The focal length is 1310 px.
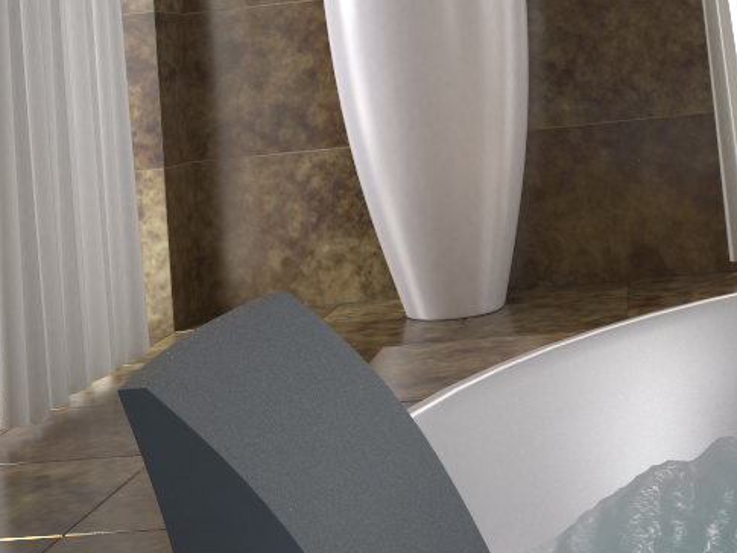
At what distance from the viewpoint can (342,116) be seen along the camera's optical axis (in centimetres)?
318

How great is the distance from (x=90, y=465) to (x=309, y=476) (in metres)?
1.21

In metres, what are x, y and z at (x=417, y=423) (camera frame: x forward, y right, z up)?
(1.21, 0.04, -0.12)

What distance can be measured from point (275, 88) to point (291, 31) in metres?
0.14

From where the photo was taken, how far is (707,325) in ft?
5.06

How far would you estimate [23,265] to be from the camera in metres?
2.26

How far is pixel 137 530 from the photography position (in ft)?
5.71

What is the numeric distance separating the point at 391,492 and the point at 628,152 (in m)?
2.16

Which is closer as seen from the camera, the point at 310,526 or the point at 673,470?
the point at 310,526

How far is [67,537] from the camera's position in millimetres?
1748

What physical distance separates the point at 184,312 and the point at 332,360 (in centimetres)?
214

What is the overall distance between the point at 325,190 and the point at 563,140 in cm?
58

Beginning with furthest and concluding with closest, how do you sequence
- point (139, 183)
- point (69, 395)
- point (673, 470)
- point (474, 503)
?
point (139, 183)
point (69, 395)
point (673, 470)
point (474, 503)

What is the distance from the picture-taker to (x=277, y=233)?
10.7 ft

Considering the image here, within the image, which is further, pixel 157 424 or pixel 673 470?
pixel 673 470

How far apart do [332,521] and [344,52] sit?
1989 mm

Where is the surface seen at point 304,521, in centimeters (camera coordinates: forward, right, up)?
(85, -4, -14)

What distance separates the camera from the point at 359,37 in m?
2.74

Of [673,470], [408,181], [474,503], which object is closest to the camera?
[474,503]

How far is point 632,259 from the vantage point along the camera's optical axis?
310 cm

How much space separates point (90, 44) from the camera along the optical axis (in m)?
2.55

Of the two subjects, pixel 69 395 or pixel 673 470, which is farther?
pixel 69 395

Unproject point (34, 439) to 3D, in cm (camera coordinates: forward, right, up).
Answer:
(226, -52, -24)
